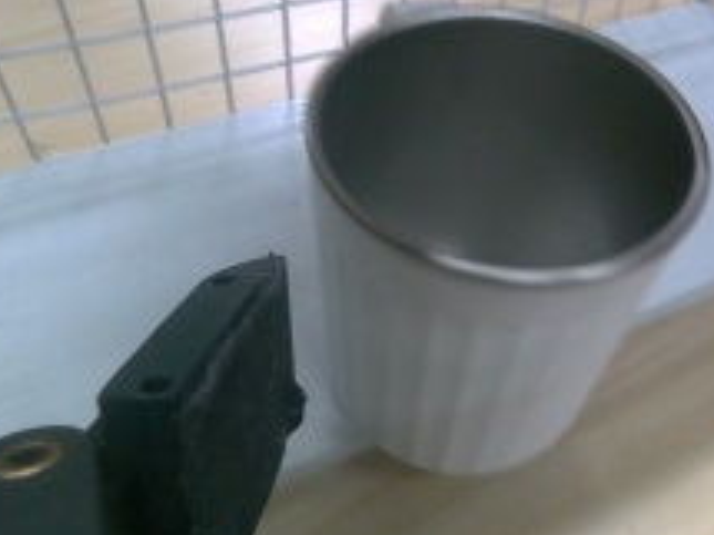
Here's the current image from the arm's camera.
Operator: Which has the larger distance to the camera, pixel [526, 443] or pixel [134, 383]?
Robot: pixel [526, 443]
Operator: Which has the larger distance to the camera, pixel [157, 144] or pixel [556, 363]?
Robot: pixel [157, 144]
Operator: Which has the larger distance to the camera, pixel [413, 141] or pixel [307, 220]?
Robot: pixel [307, 220]
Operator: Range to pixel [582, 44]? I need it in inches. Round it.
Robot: 7 inches
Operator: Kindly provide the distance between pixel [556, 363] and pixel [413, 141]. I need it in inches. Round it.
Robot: 3 inches
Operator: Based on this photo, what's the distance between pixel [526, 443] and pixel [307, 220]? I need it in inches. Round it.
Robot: 5 inches
